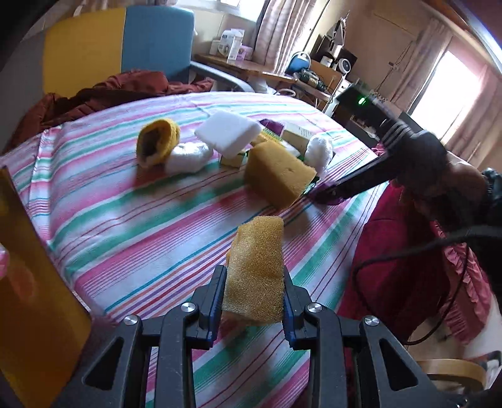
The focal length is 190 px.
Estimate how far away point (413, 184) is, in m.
0.134
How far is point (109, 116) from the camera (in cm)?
26.7
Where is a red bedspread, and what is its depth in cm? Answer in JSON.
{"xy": [408, 261], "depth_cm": 14.7}
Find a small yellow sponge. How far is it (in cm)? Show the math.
Location: (256, 270)
Endpoints: (226, 268), (284, 272)
Apparent span = sqrt((284 - 226)^2 + (272 - 268)^2) = 58 px
Physical span ≈ 3.3 cm
Depth = focal length * physical span / apparent span = 190 * 3.3 / 58 = 10.8 cm
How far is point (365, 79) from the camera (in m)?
1.844
